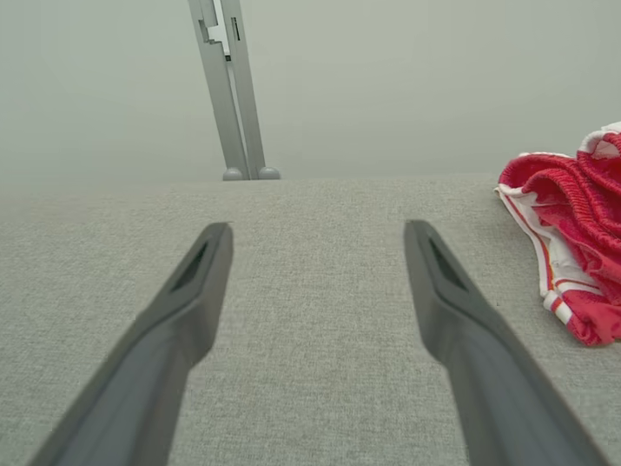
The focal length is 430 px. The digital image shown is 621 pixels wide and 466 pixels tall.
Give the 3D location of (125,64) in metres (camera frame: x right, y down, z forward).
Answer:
(-0.318, -0.288, 0.707)

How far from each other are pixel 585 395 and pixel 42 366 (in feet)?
1.004

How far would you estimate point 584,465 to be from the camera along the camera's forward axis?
0.186 ft

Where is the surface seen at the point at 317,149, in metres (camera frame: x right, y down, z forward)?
(0.013, -0.149, 0.763)

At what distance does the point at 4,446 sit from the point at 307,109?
614 mm

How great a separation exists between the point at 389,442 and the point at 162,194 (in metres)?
0.341

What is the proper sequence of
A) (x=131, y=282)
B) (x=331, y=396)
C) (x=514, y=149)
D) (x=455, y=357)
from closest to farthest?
(x=455, y=357)
(x=331, y=396)
(x=131, y=282)
(x=514, y=149)

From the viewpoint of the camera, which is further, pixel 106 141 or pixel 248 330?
pixel 106 141

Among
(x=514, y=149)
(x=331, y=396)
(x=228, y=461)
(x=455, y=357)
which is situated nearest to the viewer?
(x=455, y=357)

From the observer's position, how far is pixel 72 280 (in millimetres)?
331

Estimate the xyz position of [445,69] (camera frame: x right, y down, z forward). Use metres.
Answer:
(0.214, -0.259, 0.663)

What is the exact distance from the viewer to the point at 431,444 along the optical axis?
0.210 metres

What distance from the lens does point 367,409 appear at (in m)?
0.226

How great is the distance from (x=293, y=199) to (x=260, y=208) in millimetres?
35

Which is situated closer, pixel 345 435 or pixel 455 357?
pixel 455 357

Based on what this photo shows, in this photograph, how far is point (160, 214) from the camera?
410 millimetres

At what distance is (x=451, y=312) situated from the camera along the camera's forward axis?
8.3 centimetres

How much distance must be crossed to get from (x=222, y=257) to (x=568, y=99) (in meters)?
0.747

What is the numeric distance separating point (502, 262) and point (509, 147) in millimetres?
491

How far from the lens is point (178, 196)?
44.6 centimetres

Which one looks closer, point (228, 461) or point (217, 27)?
point (228, 461)

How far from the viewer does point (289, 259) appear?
0.330 meters

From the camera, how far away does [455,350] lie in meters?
0.080
